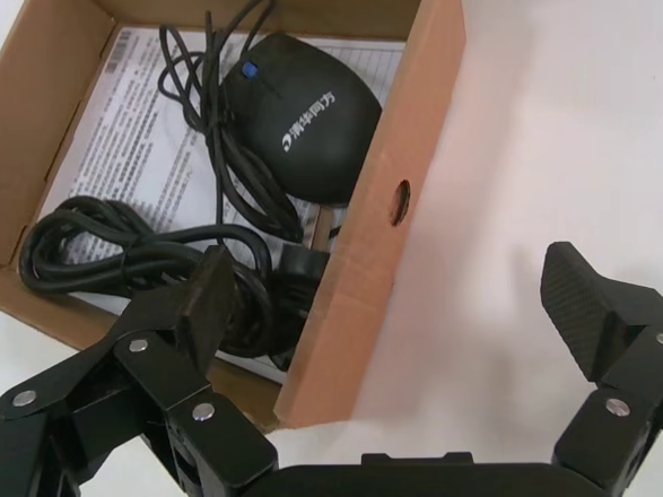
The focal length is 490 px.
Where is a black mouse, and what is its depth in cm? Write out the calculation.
Location: (303, 104)
Opposite edges: (263, 162), (353, 71)
Size in pixels = √((353 - 263)² + (162 - 71)²) = 128 px
Real size ≈ 5.0 cm
Distance from the camera = focal length × real size / size in pixels = 490 × 5.0 / 128 = 19.1 cm
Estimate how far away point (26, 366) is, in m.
0.268
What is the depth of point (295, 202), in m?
0.211
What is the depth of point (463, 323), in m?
0.187
